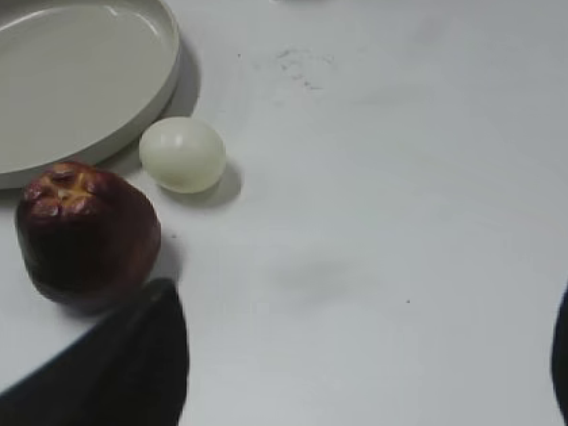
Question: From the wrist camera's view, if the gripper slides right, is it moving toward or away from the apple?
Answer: away from

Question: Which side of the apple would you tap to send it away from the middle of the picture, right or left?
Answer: right

